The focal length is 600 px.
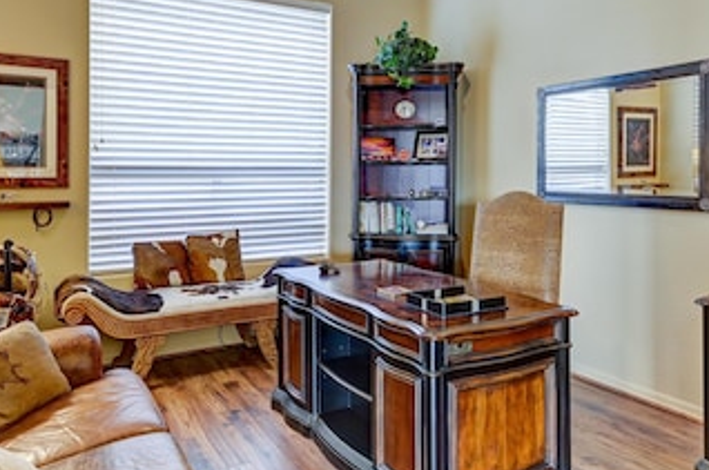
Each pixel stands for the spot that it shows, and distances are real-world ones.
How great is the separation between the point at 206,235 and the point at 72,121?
1155 millimetres

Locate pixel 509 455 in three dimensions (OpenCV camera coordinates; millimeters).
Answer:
(573, 802, 2252)

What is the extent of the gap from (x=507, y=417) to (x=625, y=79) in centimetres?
221

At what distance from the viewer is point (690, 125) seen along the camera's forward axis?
308 cm

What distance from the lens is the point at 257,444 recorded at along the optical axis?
299 cm

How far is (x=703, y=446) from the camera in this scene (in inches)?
110

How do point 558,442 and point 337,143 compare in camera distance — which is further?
point 337,143

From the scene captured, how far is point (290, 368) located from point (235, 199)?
167 cm

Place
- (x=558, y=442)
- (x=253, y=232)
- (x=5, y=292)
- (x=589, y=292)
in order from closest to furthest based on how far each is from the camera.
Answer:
(x=558, y=442) → (x=5, y=292) → (x=589, y=292) → (x=253, y=232)

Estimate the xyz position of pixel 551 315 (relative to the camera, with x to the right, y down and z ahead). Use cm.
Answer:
(74, 29, 223)

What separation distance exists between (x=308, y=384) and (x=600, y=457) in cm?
141

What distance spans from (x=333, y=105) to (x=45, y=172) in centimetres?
213

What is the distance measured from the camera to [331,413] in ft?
9.94

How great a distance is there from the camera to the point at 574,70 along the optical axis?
12.2 ft

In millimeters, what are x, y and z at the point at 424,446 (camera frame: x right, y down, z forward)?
(243, 716, 2101)

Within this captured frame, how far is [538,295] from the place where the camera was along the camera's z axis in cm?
286

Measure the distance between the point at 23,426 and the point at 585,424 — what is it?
8.52ft

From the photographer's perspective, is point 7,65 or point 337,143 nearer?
point 7,65

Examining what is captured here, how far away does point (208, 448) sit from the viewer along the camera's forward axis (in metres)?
2.95

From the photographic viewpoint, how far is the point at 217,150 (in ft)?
14.3

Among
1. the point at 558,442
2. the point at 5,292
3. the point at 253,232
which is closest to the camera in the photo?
the point at 558,442

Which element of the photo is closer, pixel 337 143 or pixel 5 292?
pixel 5 292

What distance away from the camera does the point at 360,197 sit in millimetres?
4537
